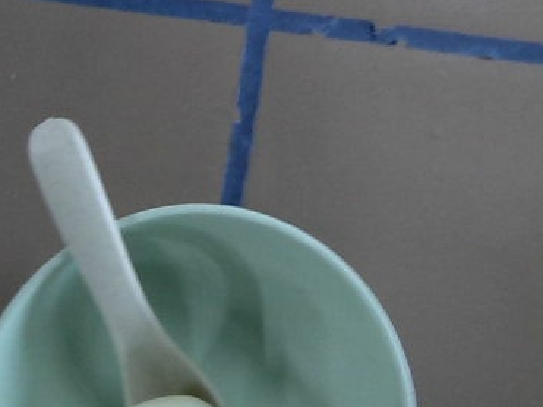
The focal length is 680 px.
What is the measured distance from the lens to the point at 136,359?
0.235 metres

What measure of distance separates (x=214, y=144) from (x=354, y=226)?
0.066 m

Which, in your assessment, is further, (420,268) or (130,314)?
(420,268)

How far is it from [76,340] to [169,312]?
0.035 meters

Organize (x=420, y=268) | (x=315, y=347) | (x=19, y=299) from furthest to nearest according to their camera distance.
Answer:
(x=420, y=268) → (x=315, y=347) → (x=19, y=299)

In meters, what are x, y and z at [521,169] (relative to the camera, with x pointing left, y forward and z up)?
(-0.103, 0.282, 0.014)

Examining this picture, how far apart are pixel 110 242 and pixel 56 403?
0.063 metres

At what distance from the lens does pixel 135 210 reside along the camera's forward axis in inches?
10.69

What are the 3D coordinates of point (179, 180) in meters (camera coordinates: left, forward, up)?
(0.038, 0.274, 0.009)

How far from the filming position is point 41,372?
224 mm

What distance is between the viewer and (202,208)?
215 mm

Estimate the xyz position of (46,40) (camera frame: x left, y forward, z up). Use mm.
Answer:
(95, 283, 69)

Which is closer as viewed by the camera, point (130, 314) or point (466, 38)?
point (130, 314)

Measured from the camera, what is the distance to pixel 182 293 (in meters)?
0.250

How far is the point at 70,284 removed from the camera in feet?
0.723

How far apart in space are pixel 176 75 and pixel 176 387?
0.126 metres

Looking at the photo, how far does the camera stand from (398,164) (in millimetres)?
280

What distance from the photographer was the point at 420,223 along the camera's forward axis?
27.7cm

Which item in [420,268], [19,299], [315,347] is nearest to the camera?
[19,299]

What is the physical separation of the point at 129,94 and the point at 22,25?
0.055 metres

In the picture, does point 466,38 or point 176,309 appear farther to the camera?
point 466,38

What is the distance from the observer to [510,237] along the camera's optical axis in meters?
0.277

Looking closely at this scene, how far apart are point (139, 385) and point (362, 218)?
108 mm
